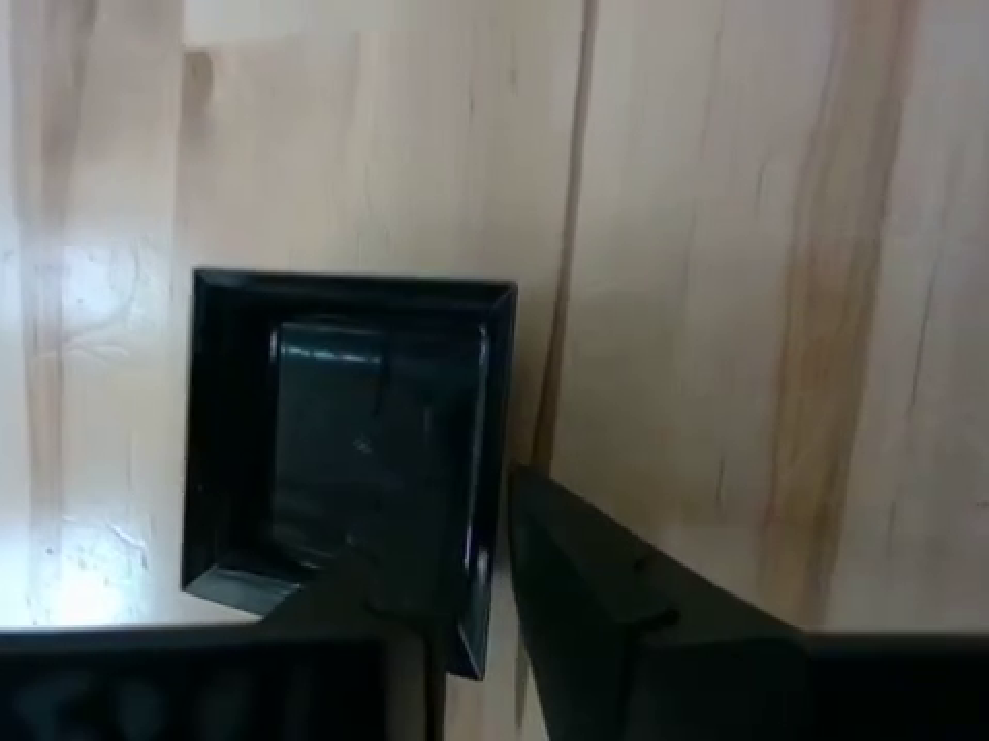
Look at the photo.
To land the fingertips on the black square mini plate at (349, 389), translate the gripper 2.3 cm to the left, 1.1 cm up and 1.7 cm forward.
